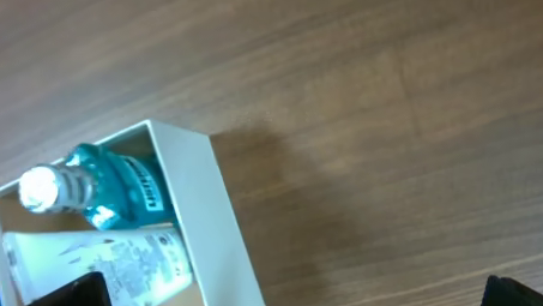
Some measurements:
The surface at (x=132, y=305) is at a depth of 0.249 m.
The depth of the surface at (x=363, y=89) is 0.373 m.
In this image, the depth of the surface at (x=108, y=257) is roughly 0.252 m.
